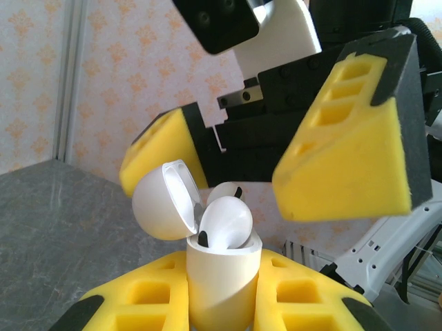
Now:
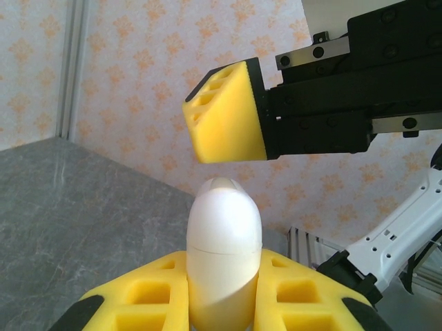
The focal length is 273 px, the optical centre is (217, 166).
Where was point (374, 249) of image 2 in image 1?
[360, 260]
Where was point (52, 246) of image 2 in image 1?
[48, 269]
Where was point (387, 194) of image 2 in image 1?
hidden
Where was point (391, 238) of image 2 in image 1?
[376, 248]
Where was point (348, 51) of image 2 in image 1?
moved
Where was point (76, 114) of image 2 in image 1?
[72, 136]
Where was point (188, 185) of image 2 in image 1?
hidden
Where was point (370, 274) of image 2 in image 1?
[357, 285]
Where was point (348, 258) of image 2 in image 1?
[336, 270]
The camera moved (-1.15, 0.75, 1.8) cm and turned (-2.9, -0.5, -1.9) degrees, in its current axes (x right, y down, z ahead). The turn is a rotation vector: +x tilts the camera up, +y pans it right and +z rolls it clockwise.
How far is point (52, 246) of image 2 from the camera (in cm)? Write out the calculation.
Same point in image 1: (48, 269)
Lens distortion: small
Without the rotation = (48, 269) rotated by (2.9, 0.5, 1.9) degrees = (51, 248)
Parallax in y = 248 - 246 = 2 px, too small to triangulate
Depth by eye ~ 43.7 cm
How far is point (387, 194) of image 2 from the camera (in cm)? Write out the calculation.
Same point in image 1: hidden, so can't triangulate
Depth by eye ~ 65.9 cm
